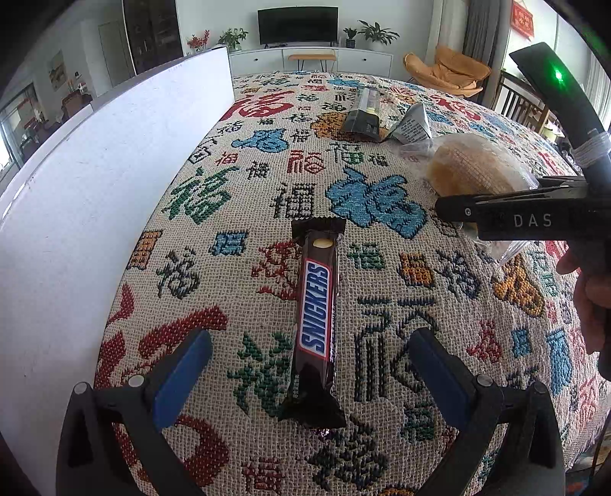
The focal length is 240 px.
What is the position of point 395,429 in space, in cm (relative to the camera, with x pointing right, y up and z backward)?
(4.1, -7.8, -8.5)

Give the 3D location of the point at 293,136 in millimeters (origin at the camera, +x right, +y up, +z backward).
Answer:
(-16, 132, -220)

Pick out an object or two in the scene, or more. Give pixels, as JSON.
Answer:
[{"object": "television", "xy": [298, 25]}, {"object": "white board", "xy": [95, 213]}, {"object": "orange chair", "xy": [446, 70]}]

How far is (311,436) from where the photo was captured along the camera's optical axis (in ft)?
0.280

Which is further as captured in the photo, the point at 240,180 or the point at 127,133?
the point at 240,180

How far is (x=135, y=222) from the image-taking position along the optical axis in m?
0.140

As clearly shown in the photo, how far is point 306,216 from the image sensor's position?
0.155 metres

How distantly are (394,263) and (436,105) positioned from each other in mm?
403

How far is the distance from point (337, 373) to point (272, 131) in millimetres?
236

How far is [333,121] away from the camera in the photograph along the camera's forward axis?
239 mm

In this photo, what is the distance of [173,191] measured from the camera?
0.575ft

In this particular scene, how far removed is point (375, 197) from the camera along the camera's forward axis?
0.545ft

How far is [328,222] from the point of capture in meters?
0.129

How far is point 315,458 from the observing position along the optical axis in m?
0.079

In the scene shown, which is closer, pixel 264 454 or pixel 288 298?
pixel 264 454

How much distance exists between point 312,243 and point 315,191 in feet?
0.214

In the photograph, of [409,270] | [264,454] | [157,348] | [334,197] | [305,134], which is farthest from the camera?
[305,134]

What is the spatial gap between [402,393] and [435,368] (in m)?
0.028
